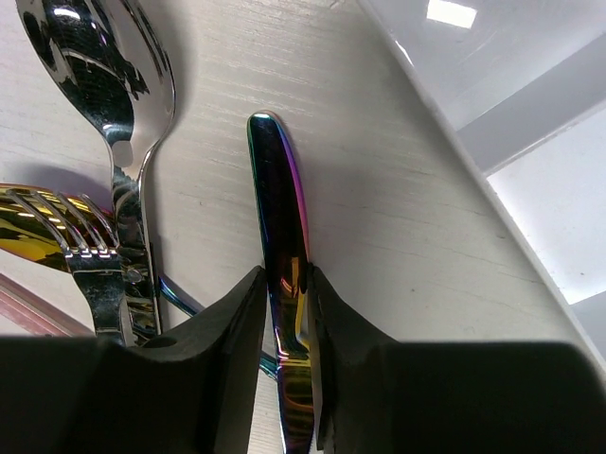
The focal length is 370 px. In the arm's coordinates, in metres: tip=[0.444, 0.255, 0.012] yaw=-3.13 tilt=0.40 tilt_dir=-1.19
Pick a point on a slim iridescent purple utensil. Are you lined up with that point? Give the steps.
Slim iridescent purple utensil: at (282, 219)
Going straight down, the gripper lands at: (287, 273)
Error right in the picture ≈ -0.001 m
Error up in the picture ≈ 0.028 m
Picture right, in the arm's axes = (cos(yaw), sin(yaw)) = (cos(-3.13), sin(-3.13)) = (-1.000, -0.012)
Picture up, in the arm's axes = (-sin(yaw), cos(yaw)) = (0.012, -1.000)
Move = error right × picture right + error up × picture up = -0.001 × (-1.000, -0.012) + 0.028 × (0.012, -1.000) = (0.001, -0.028) m
Target = tip + move = (0.444, 0.255) + (0.001, -0.028) = (0.445, 0.227) m
Length of the move = √(0.001² + (-0.028)²) = 0.028 m
Lined up (within 0.02 m)? 0.028 ≥ 0.02, so no
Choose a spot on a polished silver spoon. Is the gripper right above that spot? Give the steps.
Polished silver spoon: at (99, 49)
Going straight down, the gripper lands at: (287, 273)
Error right in the picture ≈ -0.048 m
Error up in the picture ≈ 0.082 m
Picture right, in the arm's axes = (cos(yaw), sin(yaw)) = (cos(-3.13), sin(-3.13)) = (-1.000, -0.012)
Picture up, in the arm's axes = (-sin(yaw), cos(yaw)) = (0.012, -1.000)
Move = error right × picture right + error up × picture up = -0.048 × (-1.000, -0.012) + 0.082 × (0.012, -1.000) = (0.049, -0.081) m
Target = tip + move = (0.444, 0.255) + (0.049, -0.081) = (0.493, 0.174) m
Length of the move = √(0.049² + (-0.081)²) = 0.095 m
Lined up (within 0.02 m)? 0.095 ≥ 0.02, so no
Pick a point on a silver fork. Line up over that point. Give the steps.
Silver fork: at (93, 265)
Going straight down, the gripper lands at: (287, 273)
Error right in the picture ≈ -0.076 m
Error up in the picture ≈ 0.004 m
Picture right, in the arm's axes = (cos(yaw), sin(yaw)) = (cos(-3.13), sin(-3.13)) = (-1.000, -0.012)
Picture up, in the arm's axes = (-sin(yaw), cos(yaw)) = (0.012, -1.000)
Move = error right × picture right + error up × picture up = -0.076 × (-1.000, -0.012) + 0.004 × (0.012, -1.000) = (0.076, -0.003) m
Target = tip + move = (0.444, 0.255) + (0.076, -0.003) = (0.520, 0.252) m
Length of the move = √(0.076² + (-0.003)²) = 0.076 m
Already lined up (within 0.02 m)? 0.076 ≥ 0.02, so no
